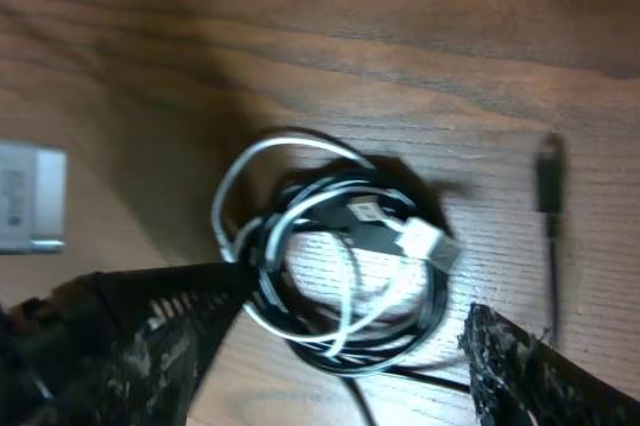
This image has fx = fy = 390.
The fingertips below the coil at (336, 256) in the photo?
yes
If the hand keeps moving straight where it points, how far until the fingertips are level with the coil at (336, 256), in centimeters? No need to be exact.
10
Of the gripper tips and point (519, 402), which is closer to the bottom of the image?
point (519, 402)
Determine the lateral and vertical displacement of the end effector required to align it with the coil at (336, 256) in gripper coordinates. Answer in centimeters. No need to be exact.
1 right and 4 down
